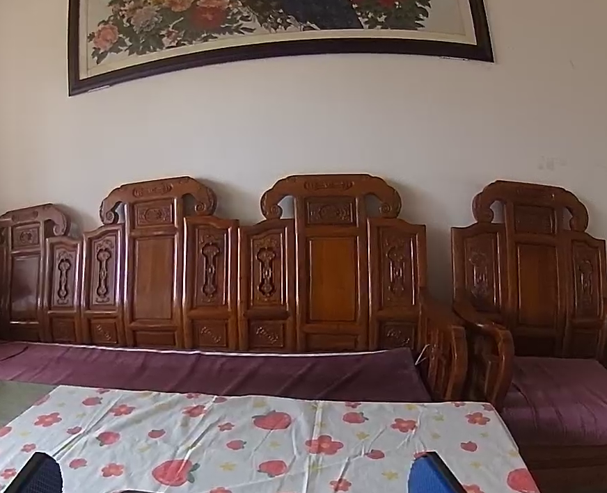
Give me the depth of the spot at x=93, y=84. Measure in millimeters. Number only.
1693
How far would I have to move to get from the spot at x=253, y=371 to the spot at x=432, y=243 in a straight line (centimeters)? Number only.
83.7
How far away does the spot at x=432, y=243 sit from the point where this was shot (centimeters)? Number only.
162.2
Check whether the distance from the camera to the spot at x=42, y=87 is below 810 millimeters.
No
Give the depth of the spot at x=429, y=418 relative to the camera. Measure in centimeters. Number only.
82.8
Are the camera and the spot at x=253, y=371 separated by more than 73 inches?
No
